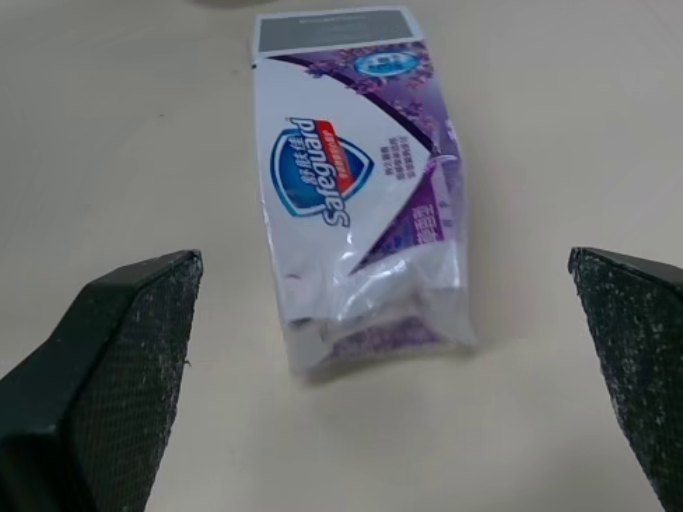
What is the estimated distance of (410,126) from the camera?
0.504ft

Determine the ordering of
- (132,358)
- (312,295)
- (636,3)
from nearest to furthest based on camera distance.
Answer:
(132,358) < (312,295) < (636,3)

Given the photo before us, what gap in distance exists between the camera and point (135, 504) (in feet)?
0.243

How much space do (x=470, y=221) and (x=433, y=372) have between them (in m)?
0.047

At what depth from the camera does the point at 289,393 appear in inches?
5.63

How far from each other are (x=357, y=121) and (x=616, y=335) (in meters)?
0.093

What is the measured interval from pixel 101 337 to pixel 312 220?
0.082 metres

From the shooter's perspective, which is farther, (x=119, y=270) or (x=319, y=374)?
(x=319, y=374)

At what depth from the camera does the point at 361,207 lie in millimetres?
142

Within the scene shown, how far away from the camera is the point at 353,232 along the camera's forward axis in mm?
139

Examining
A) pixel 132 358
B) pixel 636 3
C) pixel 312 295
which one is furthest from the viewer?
pixel 636 3

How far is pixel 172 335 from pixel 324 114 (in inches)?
3.51

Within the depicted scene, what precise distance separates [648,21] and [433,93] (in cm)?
10.6

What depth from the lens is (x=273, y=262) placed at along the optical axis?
5.42 inches

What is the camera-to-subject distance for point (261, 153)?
0.495 feet

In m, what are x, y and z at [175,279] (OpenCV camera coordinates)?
(-0.027, 0.004, 0.090)

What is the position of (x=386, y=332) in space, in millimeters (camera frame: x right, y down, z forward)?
(12, 20, 144)

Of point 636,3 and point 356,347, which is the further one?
point 636,3

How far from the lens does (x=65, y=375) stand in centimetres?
6.1

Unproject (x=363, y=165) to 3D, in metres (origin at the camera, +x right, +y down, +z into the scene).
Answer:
(0.006, -0.025, 0.148)

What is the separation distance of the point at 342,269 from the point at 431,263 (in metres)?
0.022

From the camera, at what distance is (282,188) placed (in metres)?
0.147

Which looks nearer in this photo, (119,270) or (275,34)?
(119,270)
